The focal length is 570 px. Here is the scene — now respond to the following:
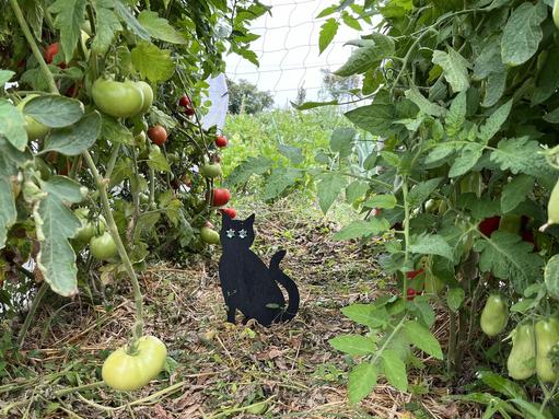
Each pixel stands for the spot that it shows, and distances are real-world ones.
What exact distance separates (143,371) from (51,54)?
1.78ft

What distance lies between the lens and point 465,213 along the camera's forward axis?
950mm

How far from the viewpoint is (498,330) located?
90 cm

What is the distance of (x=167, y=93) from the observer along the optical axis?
190cm

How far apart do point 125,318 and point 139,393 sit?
0.35 metres

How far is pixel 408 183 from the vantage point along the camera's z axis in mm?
1086

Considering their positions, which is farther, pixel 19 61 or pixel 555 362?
pixel 19 61

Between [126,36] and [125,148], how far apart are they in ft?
1.25

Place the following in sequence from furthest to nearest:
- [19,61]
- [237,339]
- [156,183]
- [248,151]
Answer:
[248,151] → [156,183] → [237,339] → [19,61]

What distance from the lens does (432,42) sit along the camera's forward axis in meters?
1.11

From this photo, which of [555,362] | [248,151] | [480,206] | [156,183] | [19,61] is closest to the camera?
[555,362]

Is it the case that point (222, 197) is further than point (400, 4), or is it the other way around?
point (222, 197)

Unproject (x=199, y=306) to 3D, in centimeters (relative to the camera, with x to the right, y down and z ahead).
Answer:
(-24, 30, 172)

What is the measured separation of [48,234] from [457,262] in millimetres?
644

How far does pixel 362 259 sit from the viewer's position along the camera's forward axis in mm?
2167

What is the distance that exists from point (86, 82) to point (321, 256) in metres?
1.56

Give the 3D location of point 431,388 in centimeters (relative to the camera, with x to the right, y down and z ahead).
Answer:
(33, 39, 124)

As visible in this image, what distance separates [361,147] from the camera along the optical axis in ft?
9.10

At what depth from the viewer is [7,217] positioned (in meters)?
0.54

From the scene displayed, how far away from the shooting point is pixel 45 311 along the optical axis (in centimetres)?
149

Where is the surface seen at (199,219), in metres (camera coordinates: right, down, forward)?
(-0.29, 0.04, 2.04)

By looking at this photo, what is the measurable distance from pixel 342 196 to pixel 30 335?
216 cm

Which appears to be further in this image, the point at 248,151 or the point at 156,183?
the point at 248,151
